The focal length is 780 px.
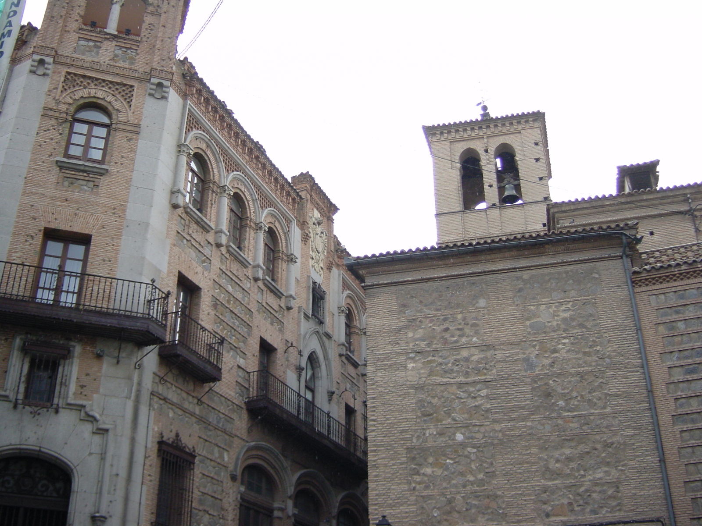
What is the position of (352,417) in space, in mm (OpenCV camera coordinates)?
(36, 5103, 25797)

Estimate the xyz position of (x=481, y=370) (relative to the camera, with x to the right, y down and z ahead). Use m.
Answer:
(2.50, 2.07, 15.07)

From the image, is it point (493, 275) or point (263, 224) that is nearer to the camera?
point (493, 275)

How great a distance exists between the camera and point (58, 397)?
14.1m

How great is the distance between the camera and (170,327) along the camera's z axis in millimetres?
16422

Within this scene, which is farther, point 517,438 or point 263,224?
point 263,224

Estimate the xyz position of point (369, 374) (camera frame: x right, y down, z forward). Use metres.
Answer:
(0.36, 2.21, 15.49)

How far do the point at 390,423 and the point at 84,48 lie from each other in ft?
36.7

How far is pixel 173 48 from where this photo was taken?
19297 mm

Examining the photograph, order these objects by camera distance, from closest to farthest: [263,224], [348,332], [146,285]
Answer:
[146,285]
[263,224]
[348,332]

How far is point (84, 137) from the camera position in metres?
17.2

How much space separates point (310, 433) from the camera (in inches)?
799

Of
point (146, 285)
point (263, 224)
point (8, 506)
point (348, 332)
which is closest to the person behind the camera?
point (8, 506)

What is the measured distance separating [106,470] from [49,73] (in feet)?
29.8

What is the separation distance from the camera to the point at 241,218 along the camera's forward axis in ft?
68.9

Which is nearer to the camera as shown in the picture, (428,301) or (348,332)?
(428,301)

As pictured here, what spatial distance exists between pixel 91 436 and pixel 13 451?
1297 millimetres

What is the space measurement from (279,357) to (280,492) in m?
3.57

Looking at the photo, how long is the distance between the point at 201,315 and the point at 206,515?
14.1 ft

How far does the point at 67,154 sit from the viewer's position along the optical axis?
16.8 m

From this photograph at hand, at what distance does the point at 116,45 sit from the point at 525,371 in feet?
39.6

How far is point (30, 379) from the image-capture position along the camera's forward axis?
14180 mm

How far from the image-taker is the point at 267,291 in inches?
835
